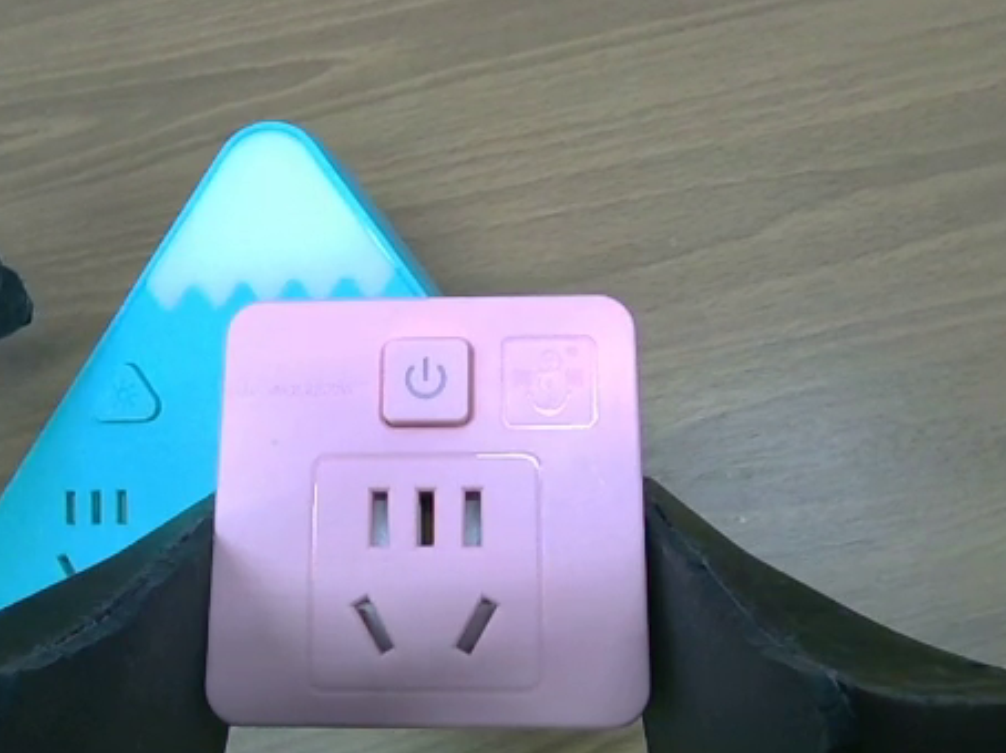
Q1. Is the pink cube socket more than 10 cm wide, edge to edge? (Y/N)
A1. N

Q2. depth check: the pink cube socket vs the teal triangular power strip, which is farther
A2. Of the pink cube socket and the teal triangular power strip, the camera is farther from the teal triangular power strip.

